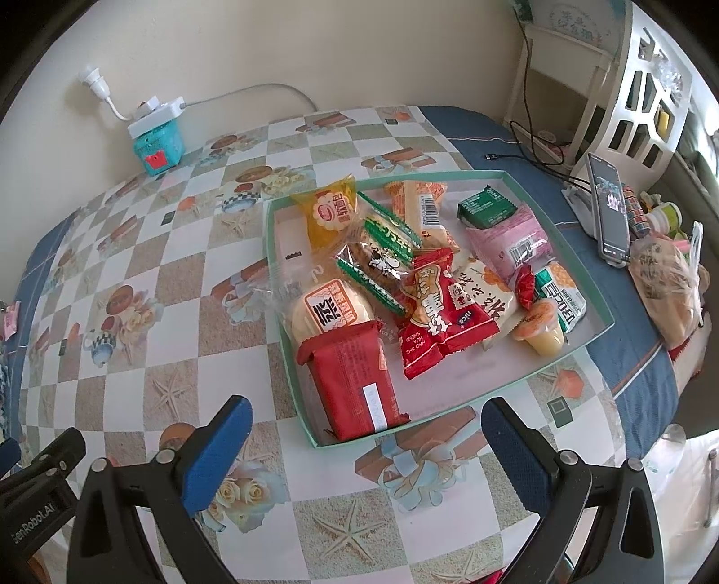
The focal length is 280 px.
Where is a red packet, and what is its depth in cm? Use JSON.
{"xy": [345, 360], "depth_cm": 15.0}
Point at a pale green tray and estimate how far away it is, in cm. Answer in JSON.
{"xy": [592, 297], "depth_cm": 21.4}
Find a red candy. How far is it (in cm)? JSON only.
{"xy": [448, 321], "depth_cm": 17.8}
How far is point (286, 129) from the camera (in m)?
0.391
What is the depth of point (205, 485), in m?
0.062
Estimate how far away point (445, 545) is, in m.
0.134
